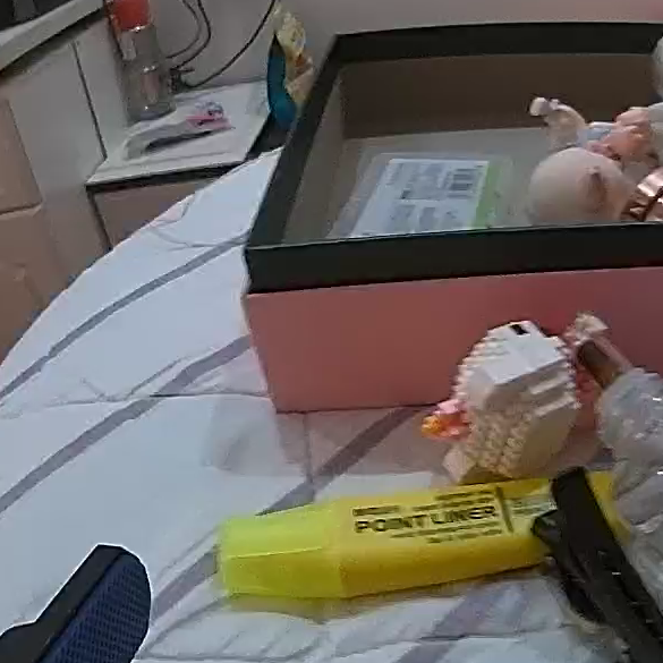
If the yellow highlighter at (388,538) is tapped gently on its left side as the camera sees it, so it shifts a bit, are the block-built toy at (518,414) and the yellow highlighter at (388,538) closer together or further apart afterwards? Closer together
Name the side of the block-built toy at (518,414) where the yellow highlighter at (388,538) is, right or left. Left
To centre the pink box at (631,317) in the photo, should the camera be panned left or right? Right
